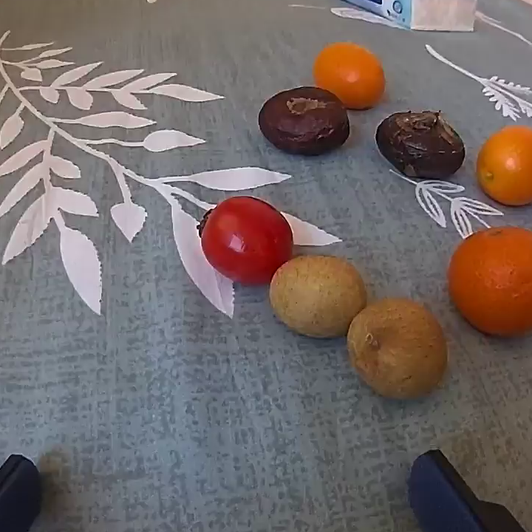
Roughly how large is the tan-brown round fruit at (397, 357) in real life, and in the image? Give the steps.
Actual span ≈ 2.7 cm
Opposite edges: (397, 298), (397, 398)
Span in the image = 398 - 298 = 100 px
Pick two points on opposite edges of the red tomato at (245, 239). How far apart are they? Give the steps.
Actual span ≈ 2.7 cm
Opposite edges: (218, 271), (273, 207)
Span in the image = √((273 - 218)² + (271 - 207)²) = 84 px
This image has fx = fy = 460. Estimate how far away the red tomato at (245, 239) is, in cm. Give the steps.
Depth = focal length × actual span / span in the image = 460 × 2.7 / 84 = 14.8 cm
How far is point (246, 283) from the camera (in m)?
0.146
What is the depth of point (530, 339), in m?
0.134
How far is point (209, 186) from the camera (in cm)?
18.2
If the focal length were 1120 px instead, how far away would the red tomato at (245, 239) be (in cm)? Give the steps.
Depth = focal length × actual span / span in the image = 1120 × 2.7 / 84 = 36.0 cm
